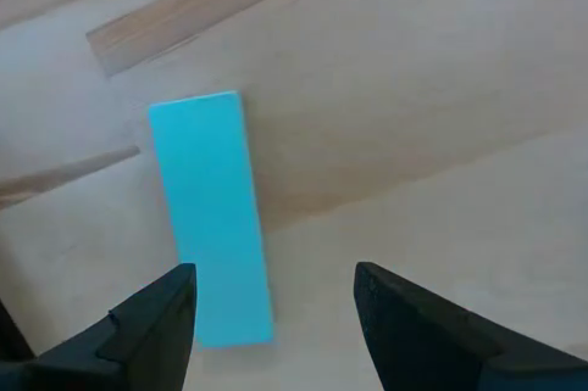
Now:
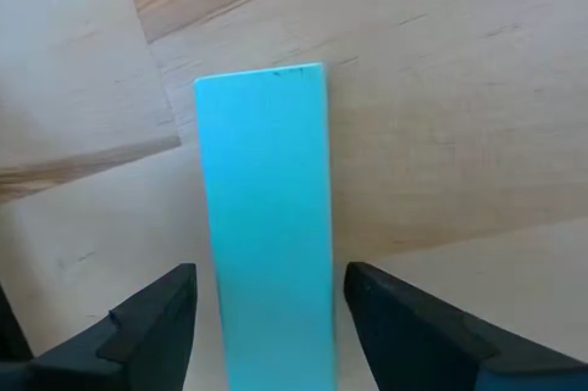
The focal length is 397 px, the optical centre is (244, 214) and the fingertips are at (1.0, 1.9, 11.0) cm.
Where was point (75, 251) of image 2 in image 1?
[56, 247]
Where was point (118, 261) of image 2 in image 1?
[96, 252]
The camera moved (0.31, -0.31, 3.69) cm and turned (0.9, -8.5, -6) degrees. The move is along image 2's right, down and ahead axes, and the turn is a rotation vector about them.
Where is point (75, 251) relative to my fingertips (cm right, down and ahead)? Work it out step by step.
Match in image 1: (56, 247)
Lens distortion: small
Corrected for the turn = (56, 247) rotated by (-0.9, 8.5, 6) degrees = (121, 235)
Shift in x = 121 - 75 = 46 px
Pixels from centre = 121 - 244 = -123 px
Depth = (focal length * move right - pixels from centre * move ahead) / shift = (397 * 0.31 - (-123) * 3.69) / 46 = (123.07 - (-453.87)) / 46 = 576.94 / 46 = 12.5 cm
Right of the camera = (x - centre x) * depth / focal length = (75 - 244) * 12.5 / 397 = -5.3 cm
Down from the camera = (y - centre y) * depth / focal length = (251 - 214) * 12.5 / 397 = 1.2 cm
Offset = (right, down, depth) - fingertips = (-5.3, 1.2, 12.5) - (1.0, 1.9, 11.0) = (-6.3, -0.7, 1.5) cm
Between the fingers? no
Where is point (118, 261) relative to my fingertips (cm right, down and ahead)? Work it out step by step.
Match in image 1: (96, 252)
Lens distortion: small
Corrected for the turn = (96, 252) rotated by (-0.9, 8.5, 6) degrees = (156, 244)
Shift in x = 156 - 118 = 38 px
Pixels from centre = 156 - 244 = -88 px
Depth = (focal length * move right - pixels from centre * move ahead) / shift = (397 * 0.31 - (-88) * 3.69) / 38 = (123.07 - (-324.72)) / 38 = 447.79 / 38 = 11.8 cm
Right of the camera = (x - centre x) * depth / focal length = (118 - 244) * 11.8 / 397 = -3.7 cm
Down from the camera = (y - centre y) * depth / focal length = (261 - 214) * 11.8 / 397 = 1.4 cm
Offset = (right, down, depth) - fingertips = (-3.7, 1.4, 11.8) - (1.0, 1.9, 11.0) = (-4.7, -0.5, 0.8) cm
Between the fingers? maybe
